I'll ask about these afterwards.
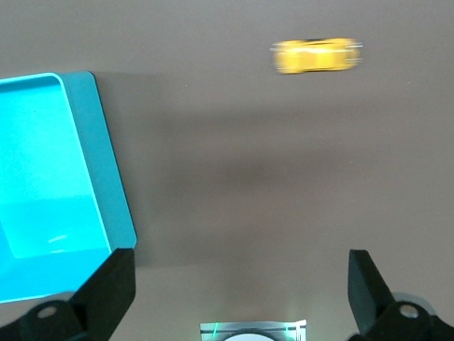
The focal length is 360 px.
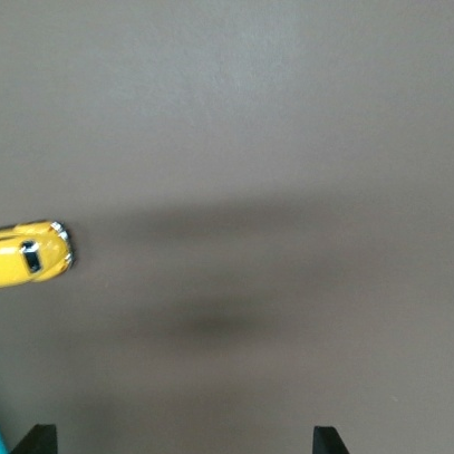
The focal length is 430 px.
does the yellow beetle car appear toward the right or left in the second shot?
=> left
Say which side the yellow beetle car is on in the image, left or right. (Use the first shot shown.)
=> right
